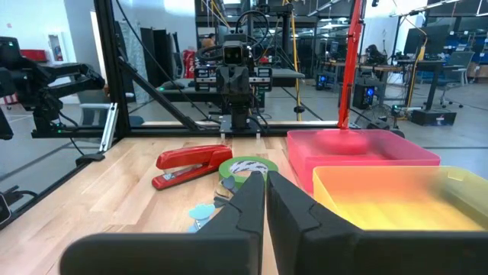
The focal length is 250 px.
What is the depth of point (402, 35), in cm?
471.1
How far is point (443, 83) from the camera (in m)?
4.386
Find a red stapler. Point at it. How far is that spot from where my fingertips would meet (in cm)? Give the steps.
Where the fingertips would meet: at (265, 181), depth ≈ 10.9 cm
Red stapler: at (206, 156), depth ≈ 52.0 cm
Ahead = object depth - fingertip depth = 52.0 - 10.9 = 41.1 cm
Right of the fingertips ≈ -8.5 cm
Down from the fingertips ≈ 1.8 cm
Total distance = sqrt(ahead^2 + right^2 + down^2) = sqrt(41.1^2 + (-8.5)^2 + 1.8^2) = 42.0 cm
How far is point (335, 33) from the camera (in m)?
5.644
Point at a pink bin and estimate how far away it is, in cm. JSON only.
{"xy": [368, 147], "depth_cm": 62.7}
